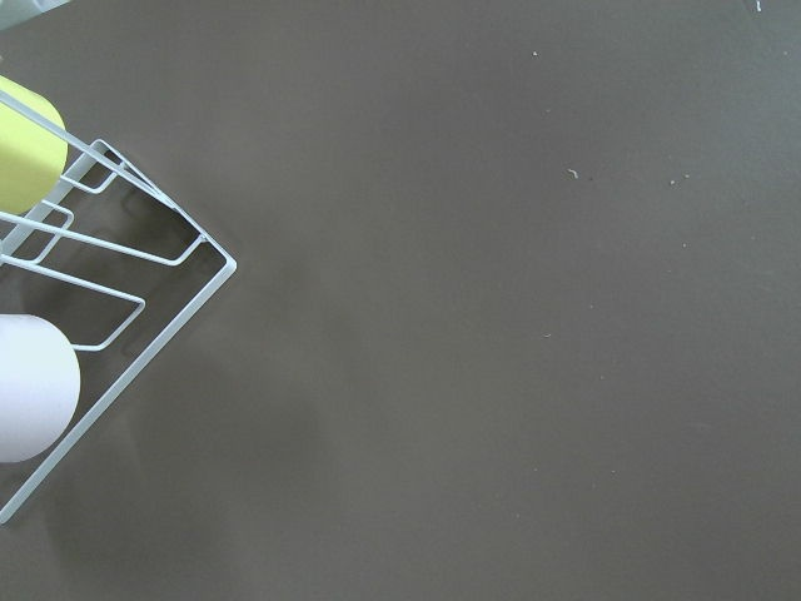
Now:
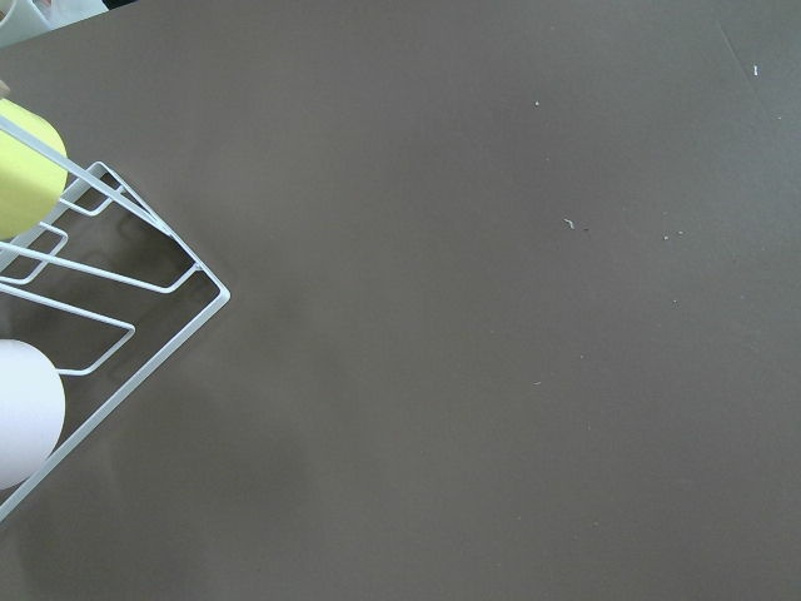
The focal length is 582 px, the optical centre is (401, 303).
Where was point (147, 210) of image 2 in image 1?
[149, 185]
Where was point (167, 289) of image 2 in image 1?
[174, 262]
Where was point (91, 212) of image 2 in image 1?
[96, 189]
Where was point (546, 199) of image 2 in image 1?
[548, 150]
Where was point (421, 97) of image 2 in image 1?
[417, 54]
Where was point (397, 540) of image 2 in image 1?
[414, 496]
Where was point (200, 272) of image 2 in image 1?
[206, 243]
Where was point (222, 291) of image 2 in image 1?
[228, 261]
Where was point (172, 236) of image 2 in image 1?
[175, 208]
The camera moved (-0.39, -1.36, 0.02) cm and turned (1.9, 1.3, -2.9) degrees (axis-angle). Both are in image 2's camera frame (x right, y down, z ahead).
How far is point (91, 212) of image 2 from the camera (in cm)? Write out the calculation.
Same point in image 1: (96, 189)
Lens distortion: small
Without the rotation = (96, 189) rotated by (-1.9, -1.3, 2.9) degrees = (87, 192)
Shift in y = 192 - 212 = -20 px
Pixels from centre = 192 - 303 = -111 px
Depth = (focal length · move down - pixels from centre · move ahead) / shift = (582 · (-1.36) - (-111) · 0.02) / (-20) = (-791.52 - (-2.22)) / (-20) = -789.3 / (-20) = 39.5 cm
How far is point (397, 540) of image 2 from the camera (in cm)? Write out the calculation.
Same point in image 1: (414, 496)
Lens distortion: small
Without the rotation = (414, 496) rotated by (-1.9, -1.3, 2.9) degrees = (390, 518)
Shift in y = 518 - 540 = -22 px
Pixels from centre = 518 - 303 = 215 px
Depth = (focal length · move down - pixels from centre · move ahead) / shift = (582 · (-1.36) - 215 · 0.02) / (-22) = (-791.52 - 4.3) / (-22) = -795.82 / (-22) = 36.2 cm
